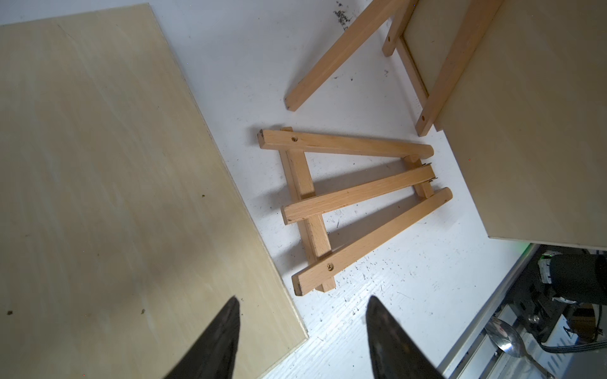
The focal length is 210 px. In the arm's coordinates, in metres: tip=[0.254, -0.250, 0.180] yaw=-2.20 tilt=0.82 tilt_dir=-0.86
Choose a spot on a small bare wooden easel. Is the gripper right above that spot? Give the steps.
Small bare wooden easel: pixel (304, 212)
Where the gripper would land: (268, 280)
Gap right in the picture: about 0.031 m
Gap up in the picture: about 0.065 m
Picture right, in the arm's axes = (cos(yaw), sin(yaw)) = (cos(-2.20), sin(-2.20)) = (-0.589, -0.808)
Picture up, in the arm's axes = (-sin(yaw), cos(yaw)) = (0.808, -0.589)
Move = gap right * picture right + gap up * picture up = 0.031 * (-0.589, -0.808) + 0.065 * (0.808, -0.589) = (0.034, -0.063) m
Goal = tip + move = (0.254, -0.250) + (0.034, -0.063) = (0.288, -0.313) m
Distance to move = sqrt(0.034^2 + (-0.063)^2) = 0.072 m
Lined up (within 0.02 m)? 0.072 >= 0.02, so no
